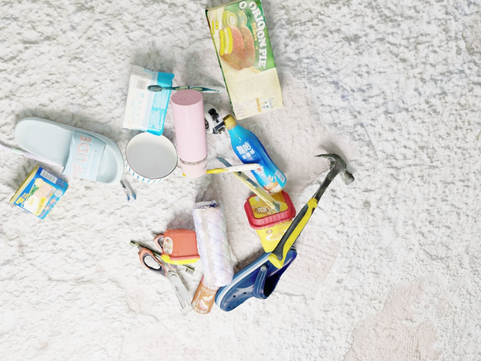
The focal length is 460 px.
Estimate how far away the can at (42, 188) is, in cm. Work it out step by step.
Edges: (52, 174), (27, 211)
True size parallel to the image plane ≈ 10.1 cm
Size in pixels = √((52 - 27)² + (211 - 174)²) = 45 px
Distance from the camera = focal length · true size / size in pixels = 460 · 10.1 / 45 = 103.2 cm
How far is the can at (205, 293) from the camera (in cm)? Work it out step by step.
Edges: (204, 276), (191, 306)
True size parallel to the image plane ≈ 8.6 cm
Size in pixels = √((204 - 191)² + (306 - 276)²) = 33 px
Distance from the camera = focal length · true size / size in pixels = 460 · 8.6 / 33 = 119.9 cm
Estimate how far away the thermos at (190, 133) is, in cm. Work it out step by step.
Edges: (185, 89), (196, 177)
True size parallel to the image plane ≈ 19.3 cm
Size in pixels = √((196 - 185)² + (177 - 89)²) = 89 px
Distance from the camera = focal length · true size / size in pixels = 460 · 19.3 / 89 = 99.8 cm
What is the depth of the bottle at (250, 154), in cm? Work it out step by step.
Edges: (224, 116), (280, 191)
True size parallel to the image plane ≈ 21.8 cm
Size in pixels = √((280 - 224)² + (191 - 116)²) = 94 px
Distance from the camera = focal length · true size / size in pixels = 460 · 21.8 / 94 = 106.7 cm
